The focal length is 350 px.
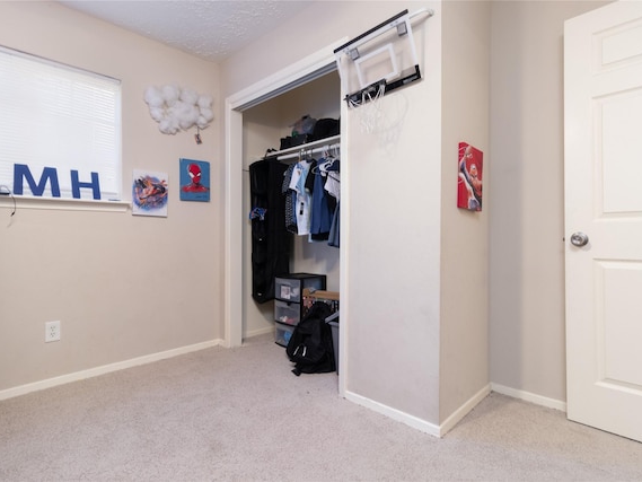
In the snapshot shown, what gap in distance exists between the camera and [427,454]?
141 centimetres

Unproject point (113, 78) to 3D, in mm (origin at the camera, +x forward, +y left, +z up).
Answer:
(2253, 1372, 1072)

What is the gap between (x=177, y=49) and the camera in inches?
99.8

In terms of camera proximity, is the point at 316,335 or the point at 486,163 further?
the point at 316,335

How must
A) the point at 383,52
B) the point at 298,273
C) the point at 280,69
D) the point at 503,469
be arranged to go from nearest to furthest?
the point at 503,469, the point at 383,52, the point at 280,69, the point at 298,273

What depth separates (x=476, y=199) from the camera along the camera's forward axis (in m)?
1.81

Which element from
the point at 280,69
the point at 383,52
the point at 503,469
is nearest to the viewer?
the point at 503,469

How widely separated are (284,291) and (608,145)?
7.36 ft

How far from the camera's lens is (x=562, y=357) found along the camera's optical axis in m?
1.79

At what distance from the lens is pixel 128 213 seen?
2319 millimetres

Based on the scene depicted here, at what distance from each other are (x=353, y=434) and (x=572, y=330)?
114 centimetres

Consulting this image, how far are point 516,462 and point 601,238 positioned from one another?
3.39 ft

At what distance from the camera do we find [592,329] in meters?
1.62

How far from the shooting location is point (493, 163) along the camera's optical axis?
2.00 metres

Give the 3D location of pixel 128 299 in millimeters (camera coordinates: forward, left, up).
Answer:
(2336, 1321, -401)

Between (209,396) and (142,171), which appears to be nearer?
(209,396)

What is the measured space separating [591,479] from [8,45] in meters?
3.38

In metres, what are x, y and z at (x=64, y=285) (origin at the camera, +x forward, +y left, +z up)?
(2.07, 1.56, -0.27)

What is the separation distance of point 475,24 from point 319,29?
0.85m

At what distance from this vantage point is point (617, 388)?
156 centimetres

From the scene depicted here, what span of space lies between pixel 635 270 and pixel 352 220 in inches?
49.6

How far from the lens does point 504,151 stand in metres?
1.96

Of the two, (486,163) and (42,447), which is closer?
(42,447)
